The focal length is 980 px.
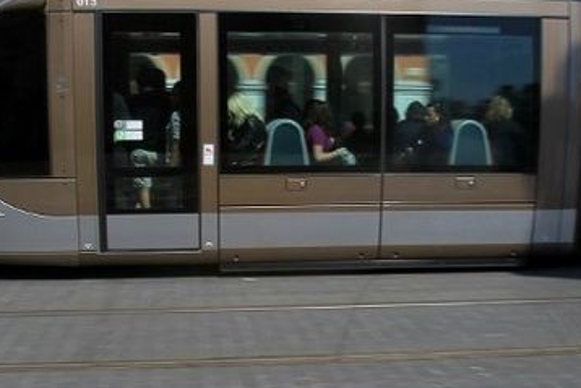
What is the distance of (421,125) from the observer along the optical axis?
29.5 feet

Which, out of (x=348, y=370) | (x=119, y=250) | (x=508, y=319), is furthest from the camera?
(x=119, y=250)

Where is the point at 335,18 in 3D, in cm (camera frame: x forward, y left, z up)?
(878, -40, 157)

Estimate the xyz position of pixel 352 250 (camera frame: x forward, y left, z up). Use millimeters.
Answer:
(9017, -577, -524)

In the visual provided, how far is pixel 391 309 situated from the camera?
7801mm

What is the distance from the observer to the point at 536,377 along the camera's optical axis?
19.3 feet

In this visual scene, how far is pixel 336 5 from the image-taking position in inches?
345

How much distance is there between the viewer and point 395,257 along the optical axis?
9088 mm

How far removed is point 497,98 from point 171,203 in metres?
3.15

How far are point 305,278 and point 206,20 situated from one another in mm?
2518

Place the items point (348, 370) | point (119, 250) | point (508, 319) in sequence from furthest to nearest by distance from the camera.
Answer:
point (119, 250) > point (508, 319) > point (348, 370)

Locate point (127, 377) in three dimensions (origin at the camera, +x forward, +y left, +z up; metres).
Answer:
(5.98, 0.98, -1.11)

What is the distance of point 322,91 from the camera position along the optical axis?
894 centimetres

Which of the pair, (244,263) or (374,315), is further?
(244,263)

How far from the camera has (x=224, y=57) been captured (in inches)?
341

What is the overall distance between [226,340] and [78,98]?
2.92m

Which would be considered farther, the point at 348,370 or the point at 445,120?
the point at 445,120

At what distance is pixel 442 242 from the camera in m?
9.04

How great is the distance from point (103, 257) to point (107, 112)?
1.28 meters

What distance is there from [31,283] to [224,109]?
7.70 ft

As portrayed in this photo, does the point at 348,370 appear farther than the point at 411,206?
No

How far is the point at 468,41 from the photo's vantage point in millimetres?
8924

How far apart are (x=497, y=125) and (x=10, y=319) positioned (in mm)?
4594
